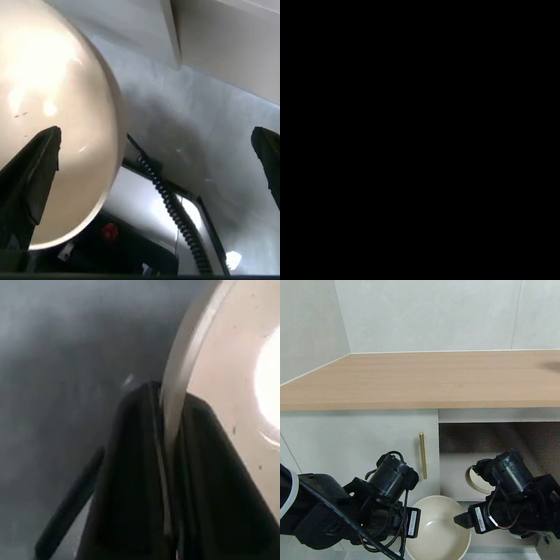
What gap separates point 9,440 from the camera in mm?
654

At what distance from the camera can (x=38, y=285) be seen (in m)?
0.63

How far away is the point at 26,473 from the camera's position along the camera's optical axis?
0.67 m

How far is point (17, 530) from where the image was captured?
0.68 meters

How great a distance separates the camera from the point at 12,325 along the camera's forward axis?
2.073 ft

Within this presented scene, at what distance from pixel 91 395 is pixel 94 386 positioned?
0.01m

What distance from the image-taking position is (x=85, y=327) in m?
0.65

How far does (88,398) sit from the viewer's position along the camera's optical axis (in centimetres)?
66.1

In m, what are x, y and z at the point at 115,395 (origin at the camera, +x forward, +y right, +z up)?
(0.667, -0.035, 0.033)

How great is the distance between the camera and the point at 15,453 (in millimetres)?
659

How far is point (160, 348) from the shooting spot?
2.184 ft

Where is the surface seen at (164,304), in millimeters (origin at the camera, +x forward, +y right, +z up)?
(657, 31, 152)

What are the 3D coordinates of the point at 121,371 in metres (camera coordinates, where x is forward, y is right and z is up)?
(0.661, -0.026, 0.065)
